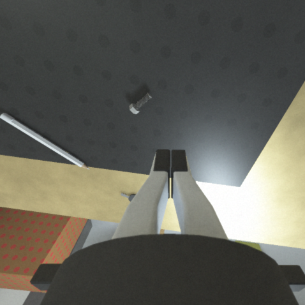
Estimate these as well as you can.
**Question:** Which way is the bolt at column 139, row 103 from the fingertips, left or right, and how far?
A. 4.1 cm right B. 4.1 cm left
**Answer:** B.

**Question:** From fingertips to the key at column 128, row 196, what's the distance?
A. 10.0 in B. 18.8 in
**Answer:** A.

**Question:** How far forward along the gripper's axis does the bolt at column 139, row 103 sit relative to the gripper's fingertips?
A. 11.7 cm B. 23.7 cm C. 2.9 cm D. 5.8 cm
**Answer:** A.

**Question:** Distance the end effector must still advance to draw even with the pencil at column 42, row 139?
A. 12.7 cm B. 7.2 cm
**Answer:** A.

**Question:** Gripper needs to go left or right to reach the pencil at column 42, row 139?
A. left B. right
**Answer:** A.

